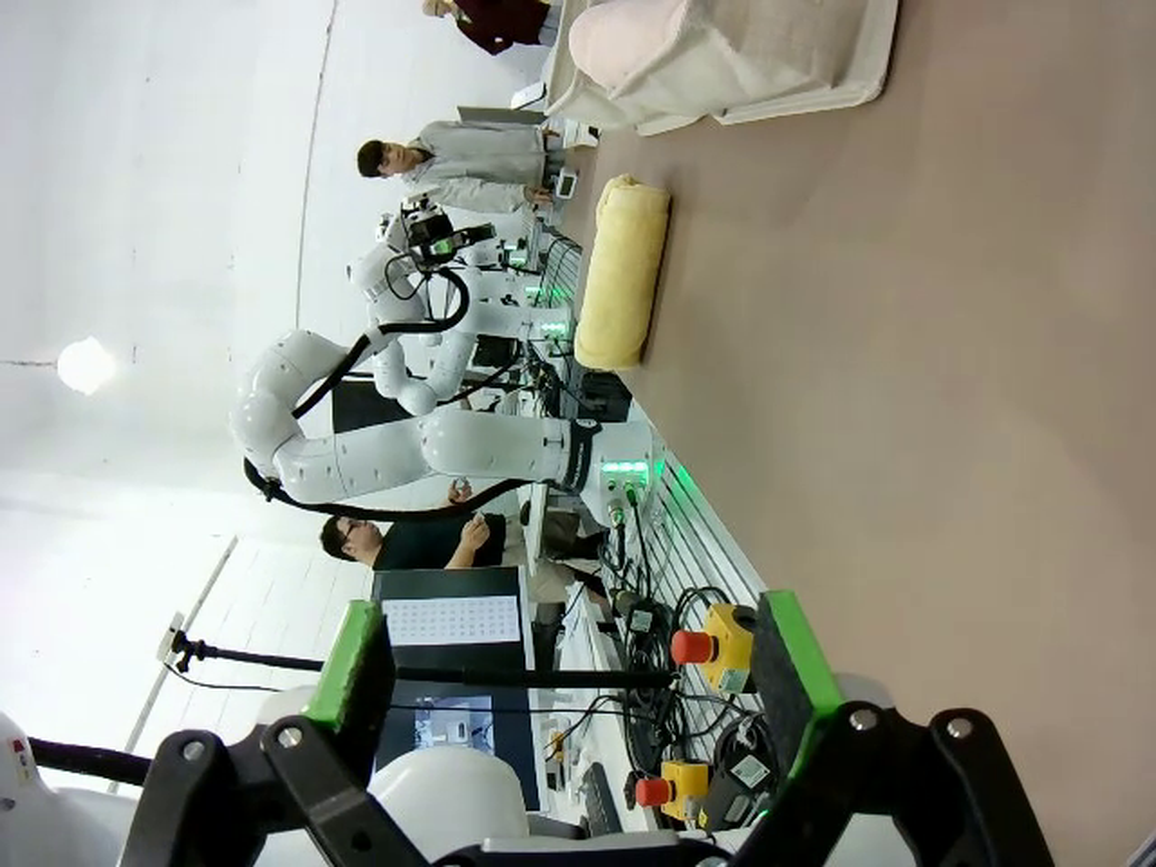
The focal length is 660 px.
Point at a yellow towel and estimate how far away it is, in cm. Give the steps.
Position in the image: (620, 271)
Edges: (607, 370), (639, 181)
Apparent span = sqrt((639 - 607)^2 + (370 - 181)^2) = 192 px
True span ≈ 21.5 cm
Distance = focal length * true span / apparent span = 660 * 21.5 / 192 = 73.9 cm
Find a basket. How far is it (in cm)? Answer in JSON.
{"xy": [777, 64], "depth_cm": 31.9}
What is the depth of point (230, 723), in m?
2.468
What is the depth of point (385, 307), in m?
1.194
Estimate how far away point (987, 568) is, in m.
0.234
